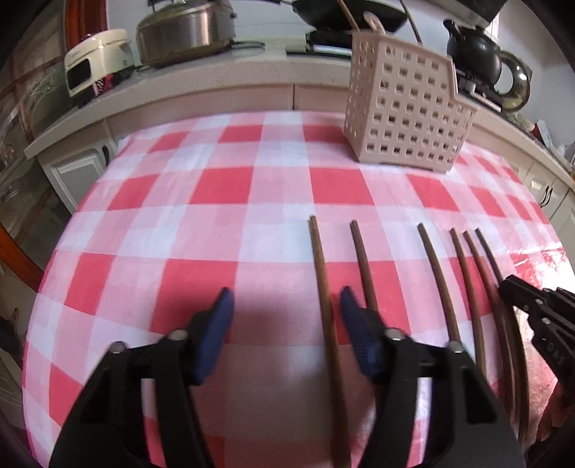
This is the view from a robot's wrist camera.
I want to know how far the surface at (124,198) is from the camera. Answer in centimeters.
19.6cm.

Estimate the distance between the camera and the surface at (204,304). Answer in centimeters.
13.0cm.

The surface at (391,273) — depth, in centimeters?
14.5cm.

How long would a straight line from the surface at (124,198) to the surface at (194,333) be, in centimeters?
20.4cm.

What's the distance from my viewpoint to the surface at (437,353), in centimeters?
6.4cm.

distance from camera to the surface at (194,333), in centimeters?
7.6cm.

